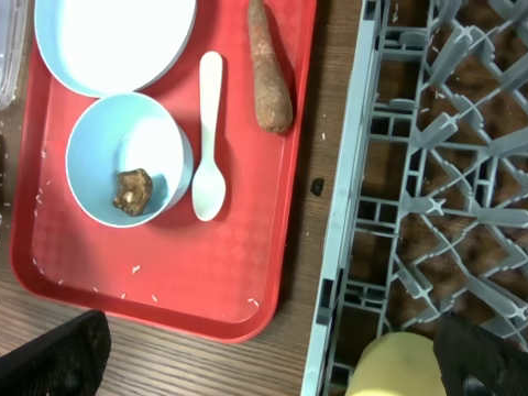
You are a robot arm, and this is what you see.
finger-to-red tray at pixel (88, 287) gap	34.3 centimeters.
